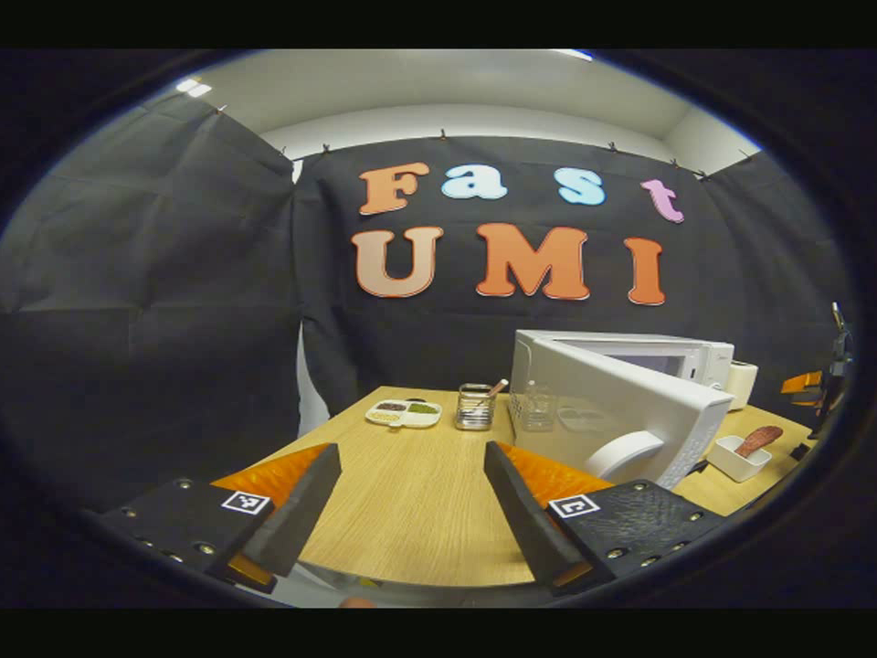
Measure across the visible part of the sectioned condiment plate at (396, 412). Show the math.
Physical size ≈ 16.3 cm
Opposite edges: (368, 410), (439, 416)
Apparent size = √((439 - 368)² + (416 - 410)²) = 71 px
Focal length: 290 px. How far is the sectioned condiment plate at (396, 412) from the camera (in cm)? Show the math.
Depth = focal length · physical size / apparent size = 290 · 16.3 / 71 = 66.6 cm
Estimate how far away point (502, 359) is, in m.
0.923
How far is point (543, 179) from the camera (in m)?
0.833
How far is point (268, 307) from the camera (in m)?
0.946
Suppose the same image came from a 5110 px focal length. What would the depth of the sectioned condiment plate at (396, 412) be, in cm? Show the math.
Depth = focal length · physical size / apparent size = 5110 · 16.3 / 71 = 1173.1 cm
